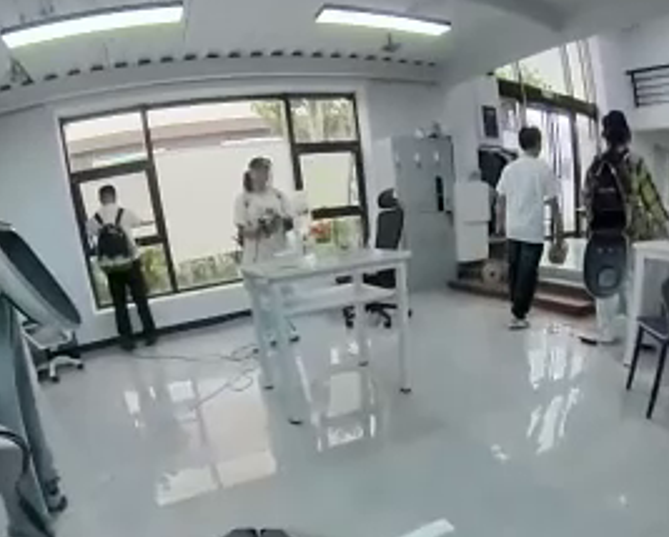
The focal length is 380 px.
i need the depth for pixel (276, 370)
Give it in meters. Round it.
2.59 m.
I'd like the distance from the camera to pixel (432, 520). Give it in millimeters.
Close to 1111 mm.
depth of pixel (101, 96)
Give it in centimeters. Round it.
Approximately 351 cm.
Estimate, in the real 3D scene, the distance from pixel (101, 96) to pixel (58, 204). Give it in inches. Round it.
Around 49 in, point to point.
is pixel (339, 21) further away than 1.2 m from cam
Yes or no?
Yes
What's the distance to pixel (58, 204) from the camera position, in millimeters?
About 3359 mm from the camera.
